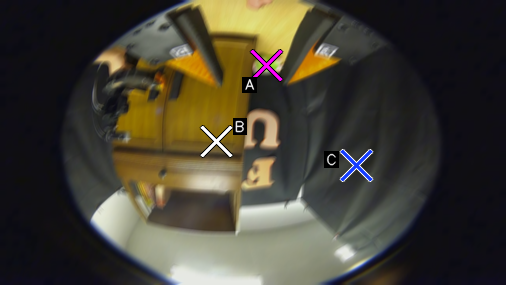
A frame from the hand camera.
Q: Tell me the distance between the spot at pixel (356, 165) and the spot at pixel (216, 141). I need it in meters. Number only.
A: 0.714
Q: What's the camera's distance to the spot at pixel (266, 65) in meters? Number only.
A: 0.606
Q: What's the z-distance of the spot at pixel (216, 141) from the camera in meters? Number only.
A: 0.398
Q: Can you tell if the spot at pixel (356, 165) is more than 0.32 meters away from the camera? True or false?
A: True
